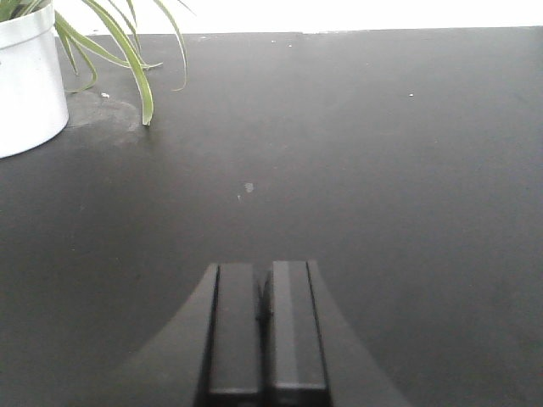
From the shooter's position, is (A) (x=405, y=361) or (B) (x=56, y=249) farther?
(B) (x=56, y=249)

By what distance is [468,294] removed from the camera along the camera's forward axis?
273 millimetres

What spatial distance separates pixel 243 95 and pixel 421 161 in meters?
0.25

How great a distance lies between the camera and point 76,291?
0.937 feet

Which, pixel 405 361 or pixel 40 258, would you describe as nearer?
pixel 405 361

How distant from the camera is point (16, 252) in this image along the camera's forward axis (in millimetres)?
319

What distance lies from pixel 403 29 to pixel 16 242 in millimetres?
697

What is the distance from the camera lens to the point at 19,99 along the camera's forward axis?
41.1 centimetres

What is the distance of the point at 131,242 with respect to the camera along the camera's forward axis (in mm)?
324

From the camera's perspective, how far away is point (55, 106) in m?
0.45

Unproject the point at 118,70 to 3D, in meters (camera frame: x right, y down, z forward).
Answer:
(-0.219, -0.177, 0.627)

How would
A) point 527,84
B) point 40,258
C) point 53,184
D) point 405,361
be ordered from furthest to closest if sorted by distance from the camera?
point 527,84 > point 53,184 > point 40,258 > point 405,361

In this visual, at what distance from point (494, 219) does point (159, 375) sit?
1.070 feet

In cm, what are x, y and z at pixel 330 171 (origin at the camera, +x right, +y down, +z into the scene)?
(6.2, -1.6, 39.3)

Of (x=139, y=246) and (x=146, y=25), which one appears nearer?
(x=139, y=246)

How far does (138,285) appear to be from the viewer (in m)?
0.29

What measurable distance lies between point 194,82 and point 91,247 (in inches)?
12.89

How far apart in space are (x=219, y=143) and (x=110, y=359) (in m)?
0.25

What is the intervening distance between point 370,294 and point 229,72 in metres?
0.43

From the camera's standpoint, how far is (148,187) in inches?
15.04

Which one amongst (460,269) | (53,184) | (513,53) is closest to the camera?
(460,269)

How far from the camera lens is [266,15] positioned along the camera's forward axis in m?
0.76

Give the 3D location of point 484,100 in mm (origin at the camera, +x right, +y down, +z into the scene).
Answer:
(263, -106, 506)
